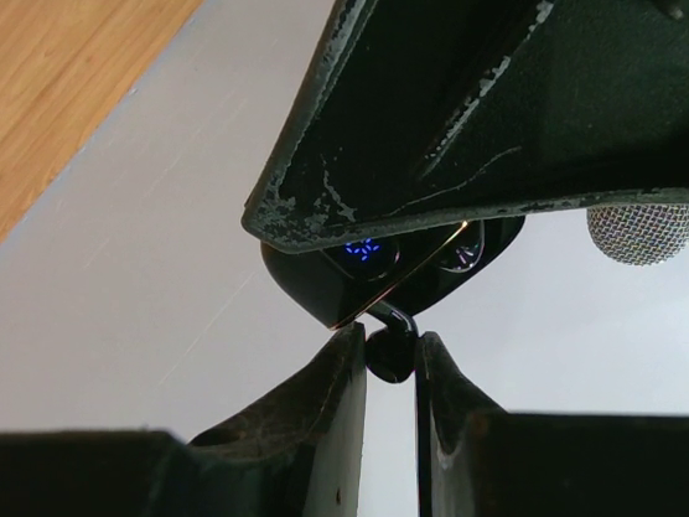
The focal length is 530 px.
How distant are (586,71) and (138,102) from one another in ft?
2.091

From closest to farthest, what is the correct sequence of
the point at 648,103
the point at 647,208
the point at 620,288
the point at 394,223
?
the point at 648,103 < the point at 394,223 < the point at 647,208 < the point at 620,288

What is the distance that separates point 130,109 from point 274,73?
6.54 inches

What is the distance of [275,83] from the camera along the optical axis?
63.3cm

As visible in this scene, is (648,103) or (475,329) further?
(475,329)

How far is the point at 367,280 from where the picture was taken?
120mm

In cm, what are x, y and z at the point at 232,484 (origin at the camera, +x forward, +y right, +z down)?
(4.7, -1.0, 2.0)

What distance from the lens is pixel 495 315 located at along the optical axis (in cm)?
63.7

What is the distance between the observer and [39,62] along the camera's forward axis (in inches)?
18.98

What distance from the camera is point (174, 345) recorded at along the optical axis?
65.9cm

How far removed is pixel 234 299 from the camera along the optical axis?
25.74 inches

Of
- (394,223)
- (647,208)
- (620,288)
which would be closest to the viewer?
(394,223)

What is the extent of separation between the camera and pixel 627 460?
0.030m

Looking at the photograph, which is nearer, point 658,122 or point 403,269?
point 658,122

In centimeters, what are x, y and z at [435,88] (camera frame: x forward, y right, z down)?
(8.4, 1.5, -2.7)

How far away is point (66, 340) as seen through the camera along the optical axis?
0.660 m

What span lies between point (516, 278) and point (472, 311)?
0.067 metres

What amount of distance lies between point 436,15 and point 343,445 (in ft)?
0.256

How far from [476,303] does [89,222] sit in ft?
1.512

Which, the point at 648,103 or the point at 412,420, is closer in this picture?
the point at 648,103

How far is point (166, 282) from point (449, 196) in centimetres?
60.5

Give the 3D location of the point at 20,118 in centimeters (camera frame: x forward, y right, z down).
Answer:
(51.6, -28.8, -12.5)

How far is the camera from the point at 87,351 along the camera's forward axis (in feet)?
2.168
